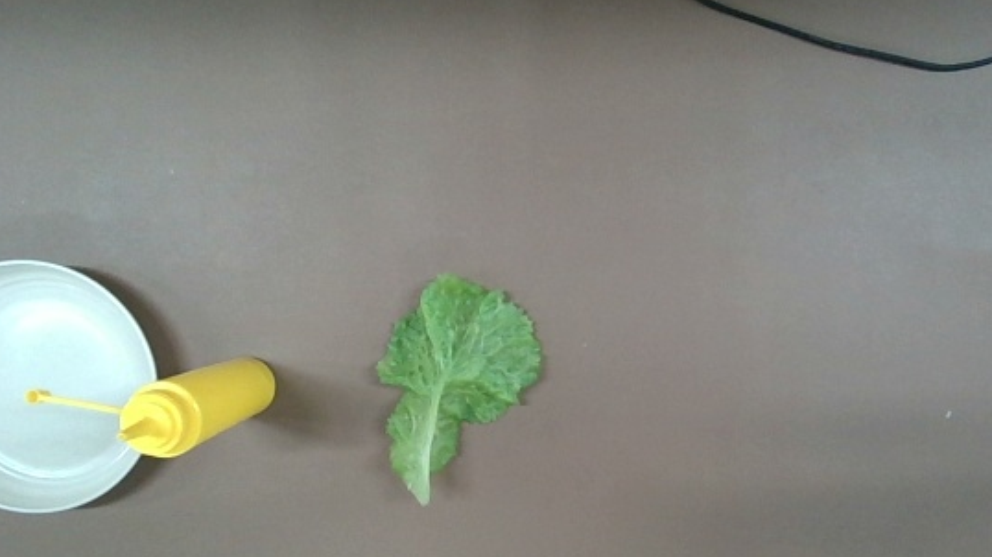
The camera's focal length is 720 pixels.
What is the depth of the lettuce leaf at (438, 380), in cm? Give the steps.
Real size ≈ 14.5 cm
Edge pixels: (389, 436), (512, 298)
Size in pixels = √((512 − 389)² + (436 − 298)²) = 185 px
Distance = focal length × real size / size in pixels = 720 × 14.5 / 185 = 56.4 cm
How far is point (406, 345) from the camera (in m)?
0.56
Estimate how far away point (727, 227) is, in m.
0.56
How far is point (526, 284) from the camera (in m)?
0.57
